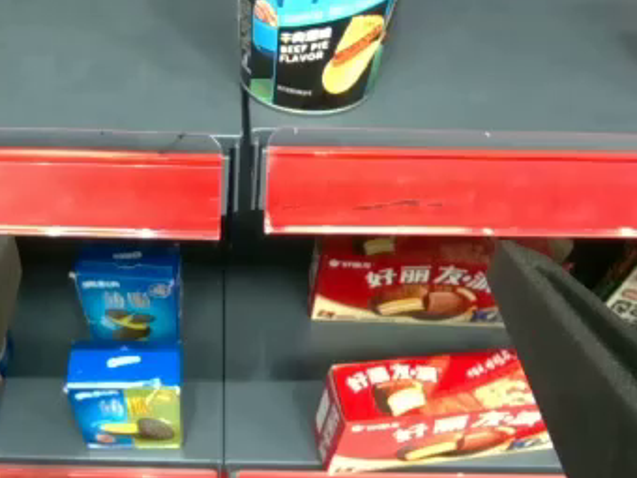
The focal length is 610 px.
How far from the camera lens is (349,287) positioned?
0.68 m

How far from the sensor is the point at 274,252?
0.75 m

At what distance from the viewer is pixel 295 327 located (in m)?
0.69

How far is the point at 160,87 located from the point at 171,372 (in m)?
0.26

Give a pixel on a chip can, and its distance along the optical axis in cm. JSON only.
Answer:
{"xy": [326, 25], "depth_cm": 28.3}

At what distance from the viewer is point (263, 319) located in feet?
2.27

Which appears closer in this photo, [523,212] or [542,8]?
[523,212]

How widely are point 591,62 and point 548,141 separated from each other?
0.07m

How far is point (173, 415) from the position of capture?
50.8cm

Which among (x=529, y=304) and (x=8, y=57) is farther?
(x=8, y=57)

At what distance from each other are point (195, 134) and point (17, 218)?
9.5 cm

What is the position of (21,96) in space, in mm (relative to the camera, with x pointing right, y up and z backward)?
(-145, 70, -285)

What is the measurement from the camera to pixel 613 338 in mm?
103

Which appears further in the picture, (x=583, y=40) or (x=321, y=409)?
(x=321, y=409)

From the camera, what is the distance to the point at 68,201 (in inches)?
11.09

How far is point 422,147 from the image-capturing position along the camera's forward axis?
0.32m

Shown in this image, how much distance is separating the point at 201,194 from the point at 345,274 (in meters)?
0.38

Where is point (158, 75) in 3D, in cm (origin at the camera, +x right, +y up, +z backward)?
(-8.3, 8.4, -31.3)
